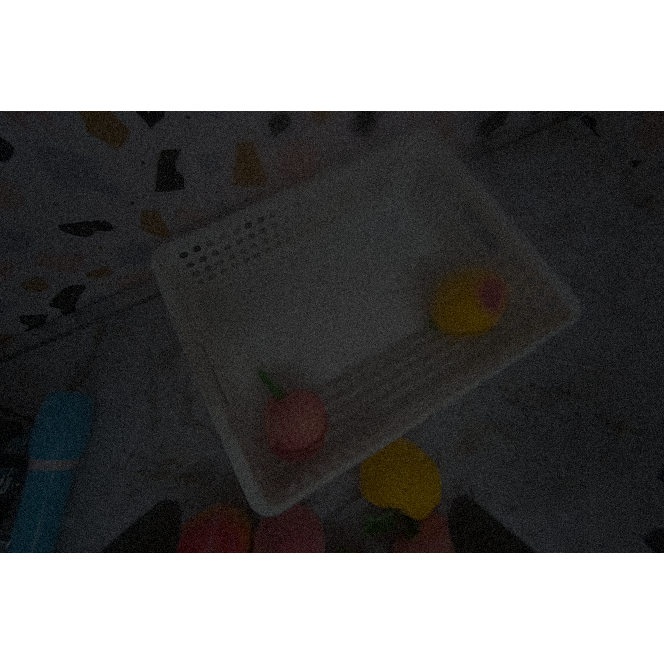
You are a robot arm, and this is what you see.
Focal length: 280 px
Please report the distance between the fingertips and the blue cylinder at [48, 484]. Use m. 0.299 m.
